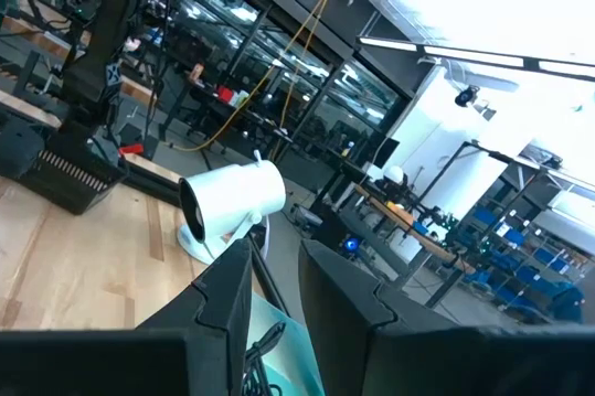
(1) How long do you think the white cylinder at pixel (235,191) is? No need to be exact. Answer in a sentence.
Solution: The real-world length of the white cylinder at pixel (235,191) comes to approximately 17 centimeters.
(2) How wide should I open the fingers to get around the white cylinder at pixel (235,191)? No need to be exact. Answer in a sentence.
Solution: The physical width of the white cylinder at pixel (235,191) comes out to 9 centimeters.
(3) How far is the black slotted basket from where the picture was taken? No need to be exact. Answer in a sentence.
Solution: The estimated depth of the black slotted basket from the camera is 48 centimeters.
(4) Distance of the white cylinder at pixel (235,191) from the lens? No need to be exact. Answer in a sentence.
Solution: The white cylinder at pixel (235,191) is at a depth of 55 centimeters.
